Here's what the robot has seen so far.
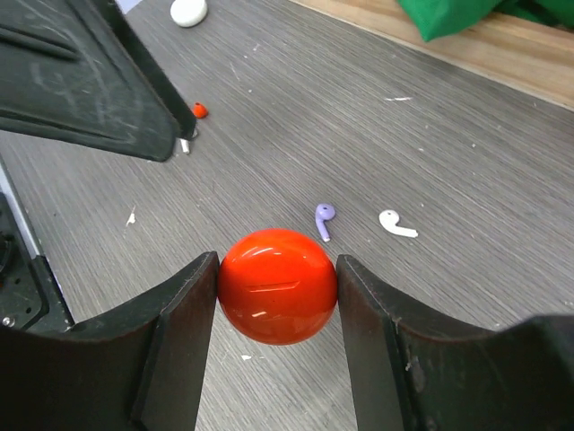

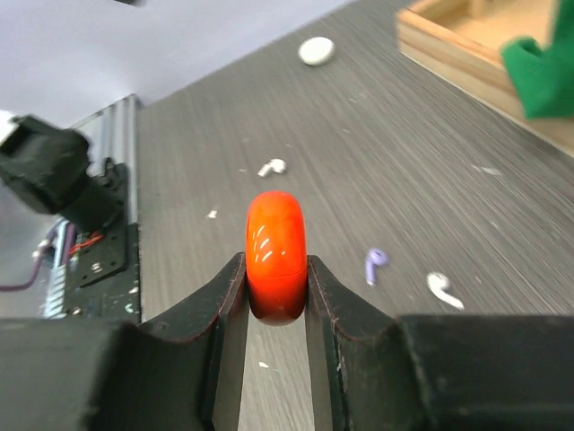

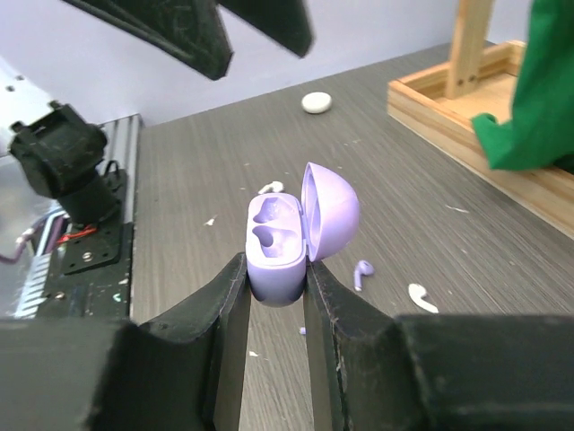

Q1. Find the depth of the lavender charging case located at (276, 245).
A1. About 12.0 cm

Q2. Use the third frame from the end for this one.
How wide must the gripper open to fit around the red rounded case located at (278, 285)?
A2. About 4.6 cm

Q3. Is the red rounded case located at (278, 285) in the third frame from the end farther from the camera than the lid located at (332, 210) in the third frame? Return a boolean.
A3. True

